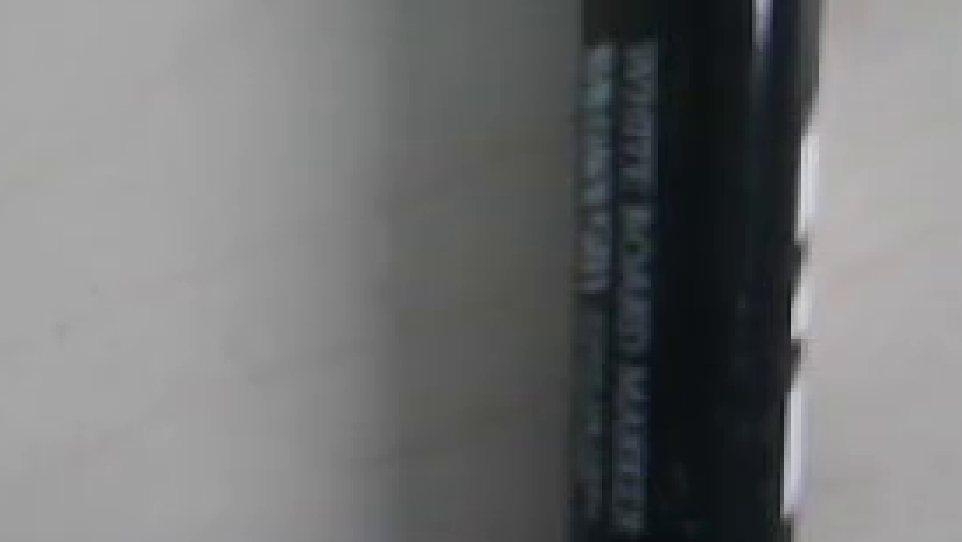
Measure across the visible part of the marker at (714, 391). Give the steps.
Actual size ~ 1.3 cm
Edge pixels: (575, 388), (799, 393)
Size in pixels = sqrt((799 - 575)**2 + (393 - 388)**2) = 224 px
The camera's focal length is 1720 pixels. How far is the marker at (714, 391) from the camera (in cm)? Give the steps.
Depth = focal length * actual size / size in pixels = 1720 * 1.3 / 224 = 10.0 cm
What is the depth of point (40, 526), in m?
0.122
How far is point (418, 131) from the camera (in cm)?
11.3
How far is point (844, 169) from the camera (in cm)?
11.2
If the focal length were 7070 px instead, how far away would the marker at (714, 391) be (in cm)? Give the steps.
Depth = focal length * actual size / size in pixels = 7070 * 1.3 / 224 = 41.0 cm
